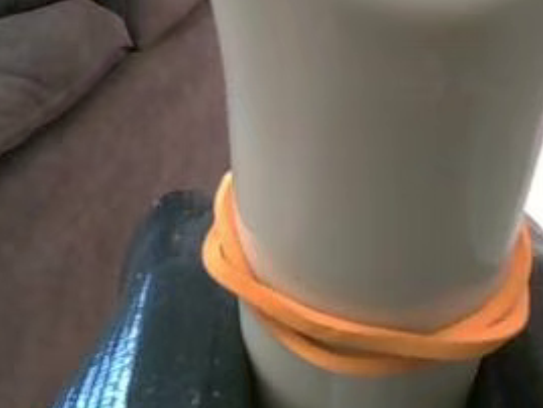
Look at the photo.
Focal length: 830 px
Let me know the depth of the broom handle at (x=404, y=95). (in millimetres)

63

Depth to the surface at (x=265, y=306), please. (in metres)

0.061

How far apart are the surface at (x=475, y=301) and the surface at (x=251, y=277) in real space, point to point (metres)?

0.017

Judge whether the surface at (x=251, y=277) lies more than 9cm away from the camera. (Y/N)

N

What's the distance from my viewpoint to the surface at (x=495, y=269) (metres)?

0.062

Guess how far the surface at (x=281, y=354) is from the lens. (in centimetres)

6.3

